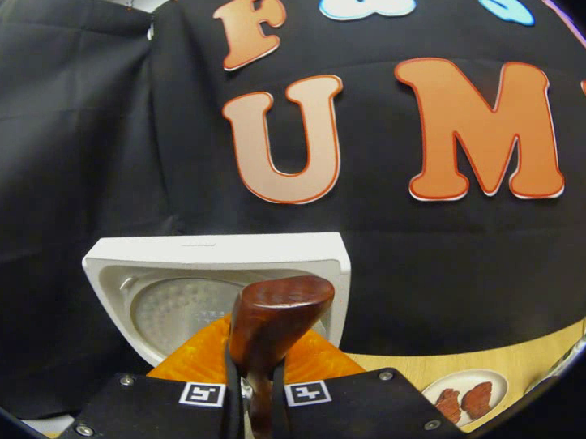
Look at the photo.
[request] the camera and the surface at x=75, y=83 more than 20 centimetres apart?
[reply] yes
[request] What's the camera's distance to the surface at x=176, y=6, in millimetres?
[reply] Somewhere near 597 millimetres.
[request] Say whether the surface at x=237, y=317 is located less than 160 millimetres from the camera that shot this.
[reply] yes
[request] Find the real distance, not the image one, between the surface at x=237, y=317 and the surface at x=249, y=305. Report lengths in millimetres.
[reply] About 11 millimetres apart.
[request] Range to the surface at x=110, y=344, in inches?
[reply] Estimated at 22.8 inches.
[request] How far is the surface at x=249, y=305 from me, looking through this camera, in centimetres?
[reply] Roughly 7.6 centimetres.
